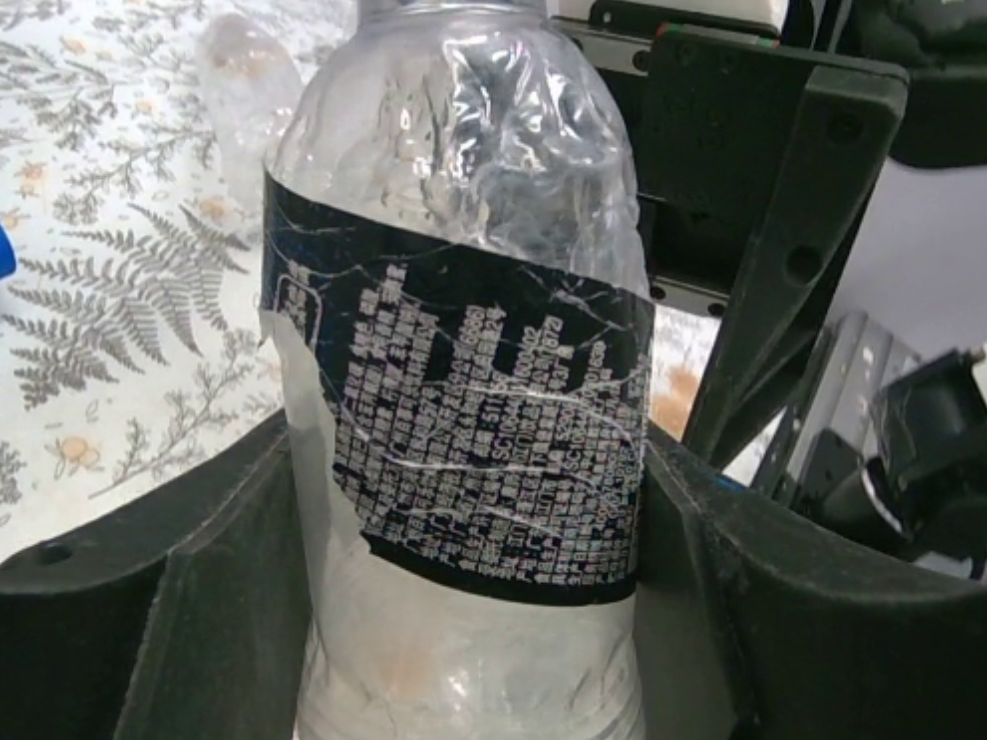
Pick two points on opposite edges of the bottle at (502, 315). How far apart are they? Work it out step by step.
True size ≈ 5.0 cm
Edges: (264, 315), (651, 315)
Size in the image = 651 - 264 = 387 px
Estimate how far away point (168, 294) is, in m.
0.412
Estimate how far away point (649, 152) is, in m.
0.206
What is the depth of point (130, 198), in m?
0.444
